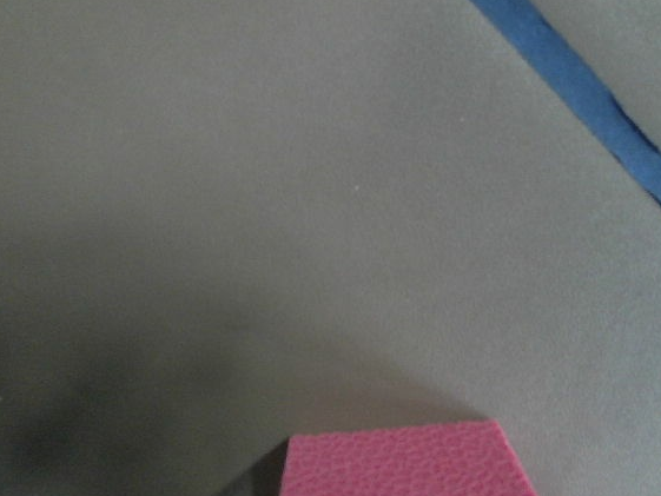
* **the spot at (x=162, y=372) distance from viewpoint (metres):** 0.157
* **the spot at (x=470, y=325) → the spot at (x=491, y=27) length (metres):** 0.079
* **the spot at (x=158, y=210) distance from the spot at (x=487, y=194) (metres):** 0.089
